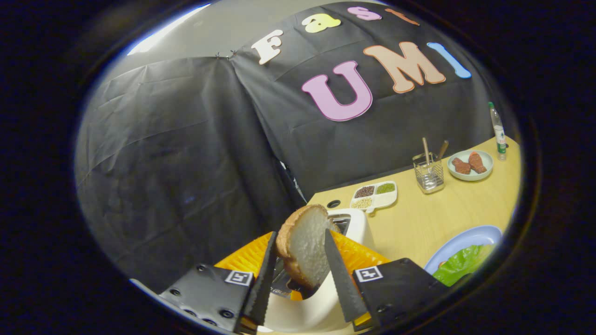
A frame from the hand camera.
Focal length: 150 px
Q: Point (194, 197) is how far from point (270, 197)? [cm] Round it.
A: 38
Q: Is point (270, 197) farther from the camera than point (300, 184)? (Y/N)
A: N.
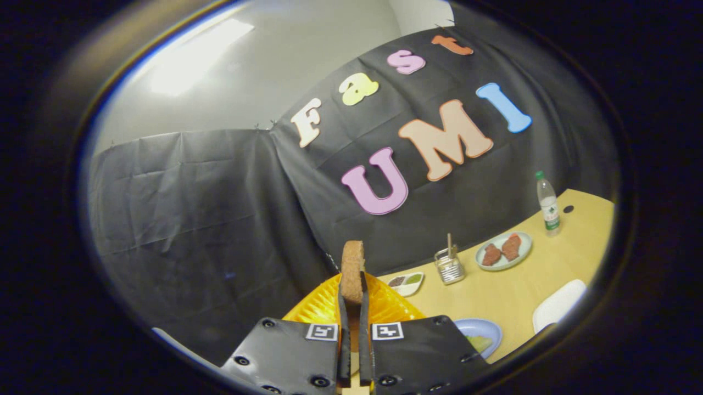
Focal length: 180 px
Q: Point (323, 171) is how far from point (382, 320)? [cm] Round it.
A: 104
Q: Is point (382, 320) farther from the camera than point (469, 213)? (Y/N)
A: N.
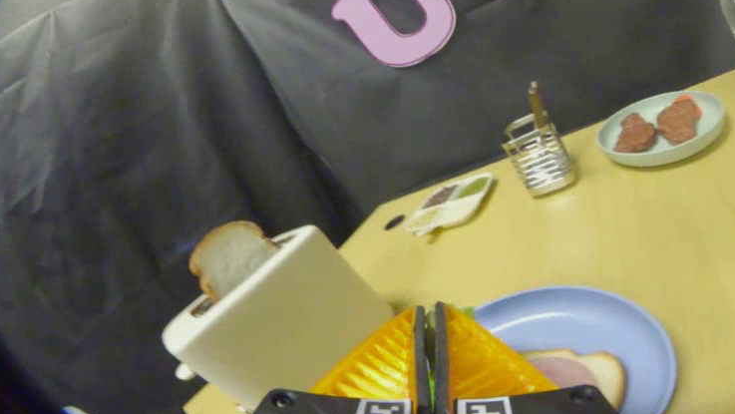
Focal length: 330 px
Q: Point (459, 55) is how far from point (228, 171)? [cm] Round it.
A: 68
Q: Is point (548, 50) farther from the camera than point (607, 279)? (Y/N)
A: Y.
